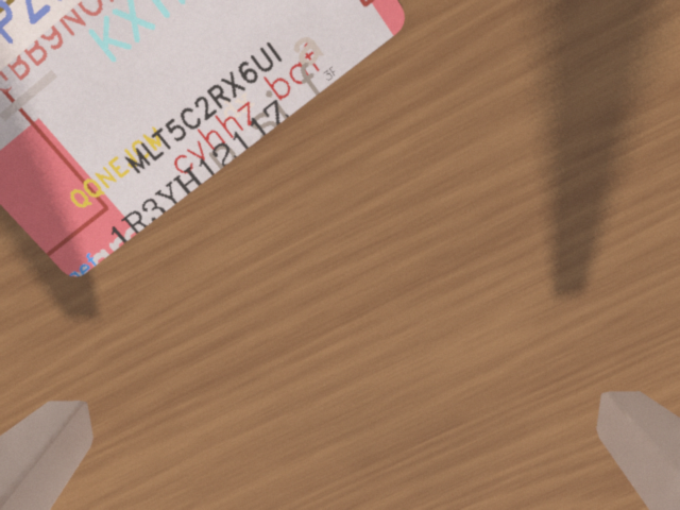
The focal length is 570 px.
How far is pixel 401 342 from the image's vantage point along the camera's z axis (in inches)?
4.96

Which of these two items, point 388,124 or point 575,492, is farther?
point 575,492

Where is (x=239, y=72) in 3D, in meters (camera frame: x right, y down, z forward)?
(-0.019, -0.035, 0.109)

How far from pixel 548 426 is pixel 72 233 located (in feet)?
0.373

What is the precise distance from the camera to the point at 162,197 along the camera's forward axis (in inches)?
4.52

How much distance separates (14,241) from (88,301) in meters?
0.019

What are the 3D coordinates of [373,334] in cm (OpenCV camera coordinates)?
(0.7, 1.7, 12.5)

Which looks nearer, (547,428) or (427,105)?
(427,105)

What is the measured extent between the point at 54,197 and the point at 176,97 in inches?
1.27

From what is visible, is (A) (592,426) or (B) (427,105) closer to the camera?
(B) (427,105)

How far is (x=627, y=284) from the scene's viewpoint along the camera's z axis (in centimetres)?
12.4

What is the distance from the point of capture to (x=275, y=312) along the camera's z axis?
123 millimetres

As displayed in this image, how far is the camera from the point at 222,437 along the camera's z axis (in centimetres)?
13.1

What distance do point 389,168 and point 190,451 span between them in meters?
0.079

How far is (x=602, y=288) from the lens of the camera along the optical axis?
12.4 centimetres

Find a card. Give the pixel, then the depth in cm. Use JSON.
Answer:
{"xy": [153, 102], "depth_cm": 11.0}

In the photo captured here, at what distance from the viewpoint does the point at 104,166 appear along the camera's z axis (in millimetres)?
113

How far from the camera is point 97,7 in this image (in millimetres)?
105
